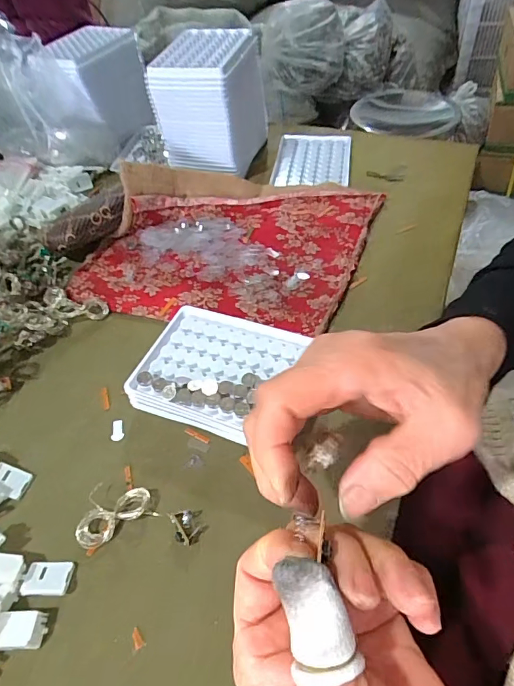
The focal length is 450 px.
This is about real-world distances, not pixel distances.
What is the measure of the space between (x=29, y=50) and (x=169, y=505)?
0.524 m

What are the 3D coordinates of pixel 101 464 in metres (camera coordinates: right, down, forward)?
(-0.115, 0.089, 0.334)

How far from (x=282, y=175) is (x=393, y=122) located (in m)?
0.719

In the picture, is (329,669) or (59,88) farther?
(59,88)

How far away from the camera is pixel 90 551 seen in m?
0.292

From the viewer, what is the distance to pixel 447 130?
1183 millimetres

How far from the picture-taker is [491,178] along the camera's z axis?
169.2 cm

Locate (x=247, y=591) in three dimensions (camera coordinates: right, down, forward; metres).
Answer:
(-0.004, 0.106, 0.192)

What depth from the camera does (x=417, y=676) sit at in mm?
186

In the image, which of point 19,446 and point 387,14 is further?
point 387,14

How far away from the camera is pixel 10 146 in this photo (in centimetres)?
60.1

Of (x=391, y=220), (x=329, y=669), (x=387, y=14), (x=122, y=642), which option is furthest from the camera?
(x=387, y=14)

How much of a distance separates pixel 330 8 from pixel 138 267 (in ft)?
4.831

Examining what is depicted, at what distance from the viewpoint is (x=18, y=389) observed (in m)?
0.385

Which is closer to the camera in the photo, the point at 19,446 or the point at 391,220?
the point at 19,446

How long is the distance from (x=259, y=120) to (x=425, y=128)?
29.61 inches

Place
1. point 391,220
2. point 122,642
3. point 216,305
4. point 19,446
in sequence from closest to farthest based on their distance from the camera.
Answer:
1. point 122,642
2. point 19,446
3. point 216,305
4. point 391,220

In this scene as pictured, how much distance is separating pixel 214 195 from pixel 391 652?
1.498ft

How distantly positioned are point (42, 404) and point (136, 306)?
0.121 m

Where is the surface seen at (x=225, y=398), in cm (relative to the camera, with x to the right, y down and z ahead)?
(-2.2, 4.0, 32.4)

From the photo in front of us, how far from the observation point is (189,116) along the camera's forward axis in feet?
1.669

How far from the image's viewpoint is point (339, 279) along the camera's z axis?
430mm

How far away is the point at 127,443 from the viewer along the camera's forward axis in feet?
1.128
